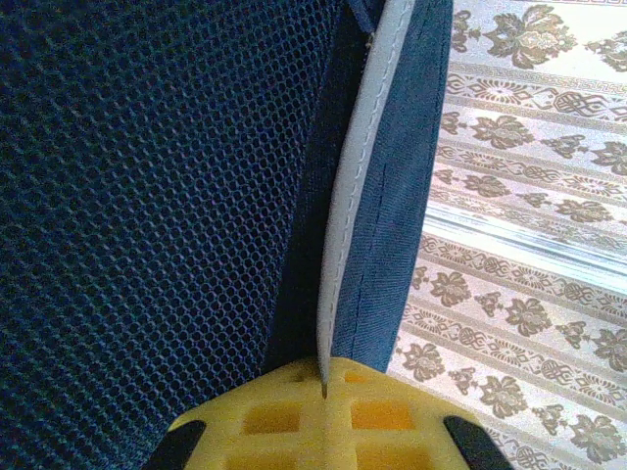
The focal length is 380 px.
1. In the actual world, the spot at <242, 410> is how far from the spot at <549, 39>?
390 millimetres
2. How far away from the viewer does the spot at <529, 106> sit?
403 millimetres
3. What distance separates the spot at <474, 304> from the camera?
682 millimetres
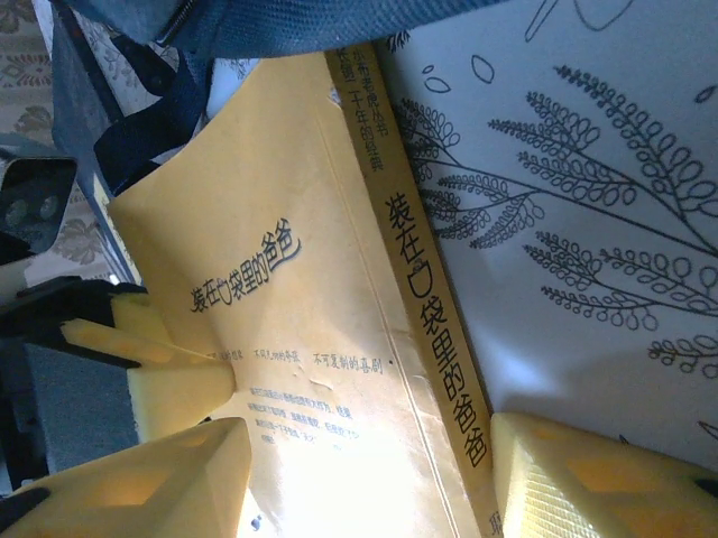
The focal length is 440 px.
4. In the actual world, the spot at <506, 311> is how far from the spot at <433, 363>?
19 millimetres
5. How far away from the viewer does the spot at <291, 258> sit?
116 millimetres
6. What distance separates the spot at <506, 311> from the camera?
84 millimetres
